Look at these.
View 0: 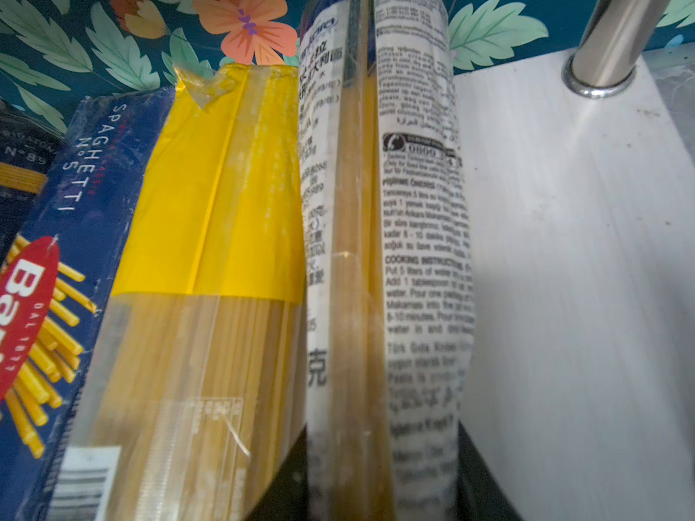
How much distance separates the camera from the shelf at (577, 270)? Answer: 10.6 centimeters.
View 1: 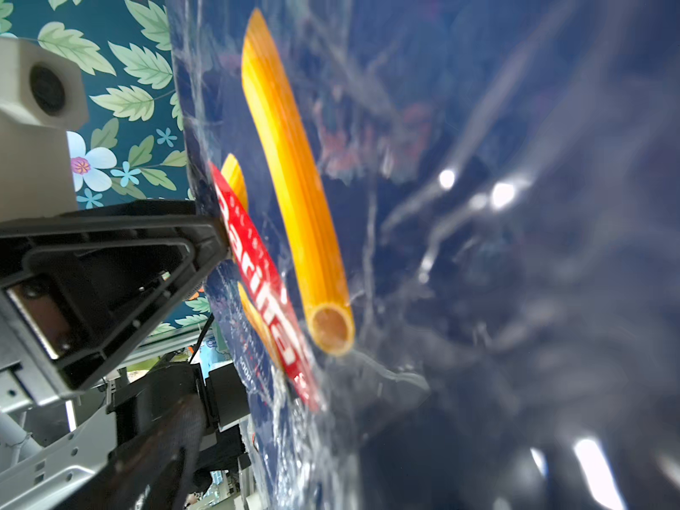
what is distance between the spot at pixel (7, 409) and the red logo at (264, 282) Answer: About 12.2 centimeters, straight-line.
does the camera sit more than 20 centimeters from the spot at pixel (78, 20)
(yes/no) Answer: yes
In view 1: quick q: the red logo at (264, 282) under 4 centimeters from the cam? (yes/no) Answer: no
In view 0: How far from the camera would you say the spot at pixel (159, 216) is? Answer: About 13.1 centimeters from the camera.
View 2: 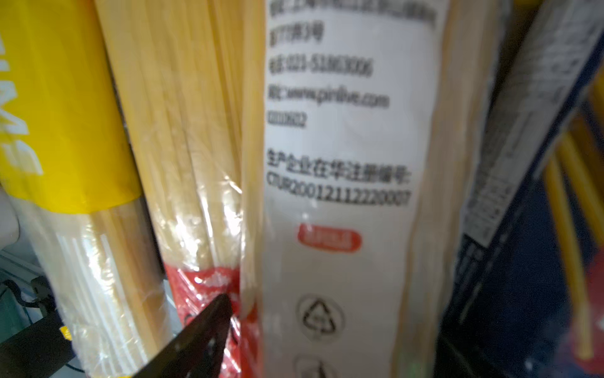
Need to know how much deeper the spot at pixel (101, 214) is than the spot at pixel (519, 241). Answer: Estimated 3.4 centimeters.
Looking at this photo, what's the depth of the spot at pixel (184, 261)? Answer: It's 8.5 centimeters away.
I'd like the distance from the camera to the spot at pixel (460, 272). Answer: 7.2 centimeters or so.
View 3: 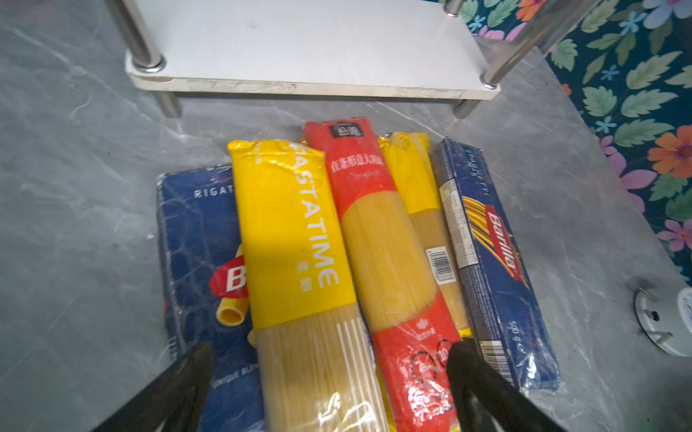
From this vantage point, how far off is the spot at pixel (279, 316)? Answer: Roughly 17.3 centimeters from the viewpoint.
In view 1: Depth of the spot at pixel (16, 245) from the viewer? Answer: That's 10.2 centimeters.
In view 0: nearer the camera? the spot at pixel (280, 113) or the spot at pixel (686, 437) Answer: The closer one is the spot at pixel (686, 437).
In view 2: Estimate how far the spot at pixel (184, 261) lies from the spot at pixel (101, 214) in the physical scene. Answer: About 4.5 centimeters apart.
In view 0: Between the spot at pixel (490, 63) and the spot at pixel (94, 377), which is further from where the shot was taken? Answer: The spot at pixel (490, 63) is more distant.
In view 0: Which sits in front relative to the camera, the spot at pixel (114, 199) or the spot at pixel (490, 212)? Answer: The spot at pixel (490, 212), I think.
